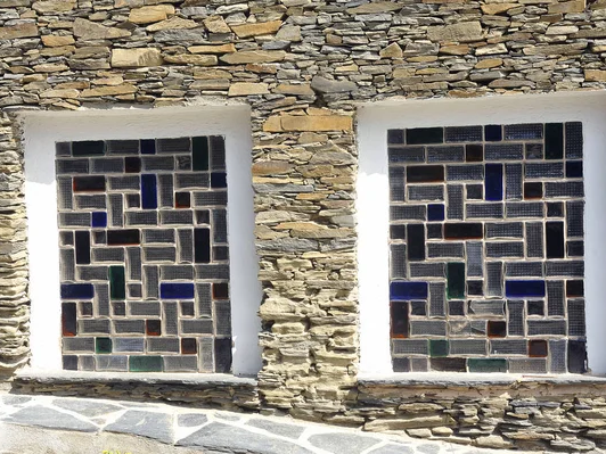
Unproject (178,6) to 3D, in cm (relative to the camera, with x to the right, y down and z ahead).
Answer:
(-84, -149, 530)

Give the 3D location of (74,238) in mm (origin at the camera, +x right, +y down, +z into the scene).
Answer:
(-1647, 82, 5674)

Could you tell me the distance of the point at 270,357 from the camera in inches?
210

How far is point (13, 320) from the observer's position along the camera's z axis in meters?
5.60

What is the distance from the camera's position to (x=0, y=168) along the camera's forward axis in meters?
5.54

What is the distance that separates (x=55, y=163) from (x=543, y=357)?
12.0 ft

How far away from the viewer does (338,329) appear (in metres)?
5.23

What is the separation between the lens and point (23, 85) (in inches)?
216

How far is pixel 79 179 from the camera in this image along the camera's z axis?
565 centimetres

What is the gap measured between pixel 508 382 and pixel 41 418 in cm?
307

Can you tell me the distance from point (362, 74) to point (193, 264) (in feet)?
5.80

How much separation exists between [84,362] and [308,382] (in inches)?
65.7

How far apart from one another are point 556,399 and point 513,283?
0.80 m

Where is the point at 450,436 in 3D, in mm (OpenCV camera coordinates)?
(981, 1393, 5187)

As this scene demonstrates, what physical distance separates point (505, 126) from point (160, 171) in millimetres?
2396

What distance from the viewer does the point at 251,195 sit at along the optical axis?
5433mm

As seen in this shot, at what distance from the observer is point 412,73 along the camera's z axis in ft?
16.6

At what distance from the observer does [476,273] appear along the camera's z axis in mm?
5223
